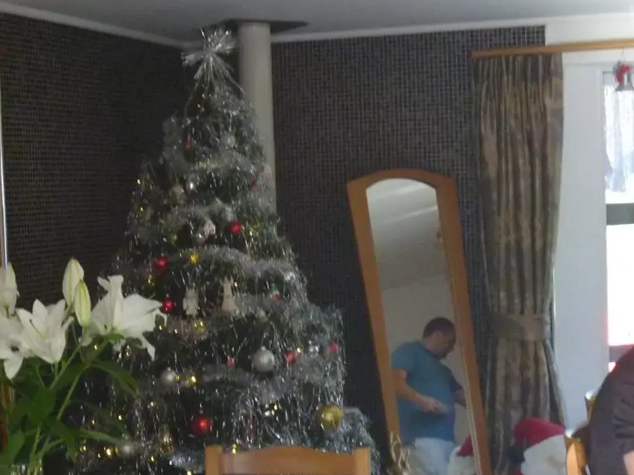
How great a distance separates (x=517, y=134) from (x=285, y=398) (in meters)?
1.84

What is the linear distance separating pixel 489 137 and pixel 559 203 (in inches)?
16.6

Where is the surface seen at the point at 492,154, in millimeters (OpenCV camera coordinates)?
(773, -362, 5690)

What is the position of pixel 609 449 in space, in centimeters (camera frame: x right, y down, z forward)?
(74, 54, 322)

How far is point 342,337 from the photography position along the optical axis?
580cm

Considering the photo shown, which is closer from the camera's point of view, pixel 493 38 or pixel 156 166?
pixel 156 166

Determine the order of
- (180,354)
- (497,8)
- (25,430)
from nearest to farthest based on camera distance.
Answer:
1. (25,430)
2. (180,354)
3. (497,8)

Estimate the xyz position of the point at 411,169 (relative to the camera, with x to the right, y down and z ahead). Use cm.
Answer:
(42, -30, 574)

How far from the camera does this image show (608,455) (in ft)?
10.6

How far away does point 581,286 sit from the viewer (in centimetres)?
576

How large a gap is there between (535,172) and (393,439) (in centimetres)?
133

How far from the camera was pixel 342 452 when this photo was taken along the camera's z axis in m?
4.47

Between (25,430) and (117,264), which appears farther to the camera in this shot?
(117,264)

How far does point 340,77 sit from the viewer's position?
595 cm

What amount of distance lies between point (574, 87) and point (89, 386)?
2526mm

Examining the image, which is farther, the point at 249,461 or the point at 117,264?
the point at 117,264

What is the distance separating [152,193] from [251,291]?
0.51 m

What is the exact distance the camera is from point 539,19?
5.69 m

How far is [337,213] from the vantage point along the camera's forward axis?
597cm

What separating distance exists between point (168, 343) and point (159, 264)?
284mm

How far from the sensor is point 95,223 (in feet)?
17.4

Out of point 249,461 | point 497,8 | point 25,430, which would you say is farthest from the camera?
point 497,8

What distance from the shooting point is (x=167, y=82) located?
5.90 metres
